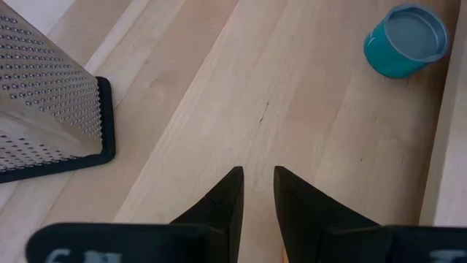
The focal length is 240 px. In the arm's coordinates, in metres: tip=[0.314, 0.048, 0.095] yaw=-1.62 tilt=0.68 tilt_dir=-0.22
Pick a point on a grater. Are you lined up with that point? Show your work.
Grater: pixel (47, 109)
Where the gripper would land if lowered vertically: (231, 192)
Offset right in the picture ≈ -0.113 m
Offset up in the picture ≈ 0.037 m
Picture right, in the arm's axes = (cos(yaw), sin(yaw)) = (cos(-1.62), sin(-1.62)) = (-0.049, -0.999)
Picture up, in the arm's axes = (-sin(yaw), cos(yaw)) = (0.999, -0.049)
Move = offset right · picture right + offset up · picture up = -0.113 · (-0.049, -0.999) + 0.037 · (0.999, -0.049) = (0.042, 0.111) m
Target = tip + move = (0.314, 0.048) + (0.042, 0.111) = (0.356, 0.159) m
Length of the move = √(0.042² + 0.111²) = 0.119 m
Lined up (within 0.02 m)? 0.119 ≥ 0.02, so no
